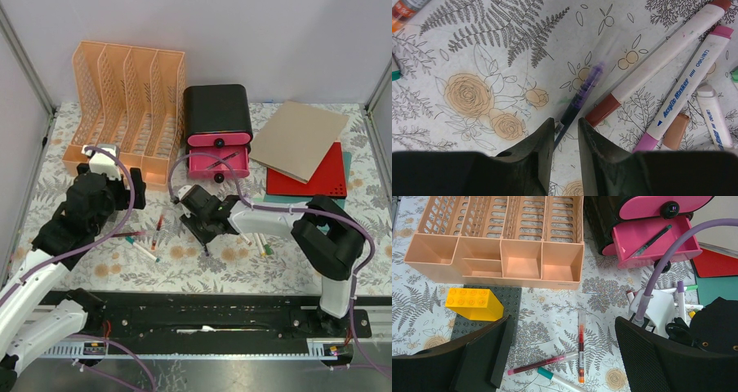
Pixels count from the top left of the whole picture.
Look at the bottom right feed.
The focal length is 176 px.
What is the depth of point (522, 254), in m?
0.383
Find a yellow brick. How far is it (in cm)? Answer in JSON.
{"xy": [473, 304], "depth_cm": 27.2}
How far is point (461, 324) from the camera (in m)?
0.357
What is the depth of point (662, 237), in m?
0.388
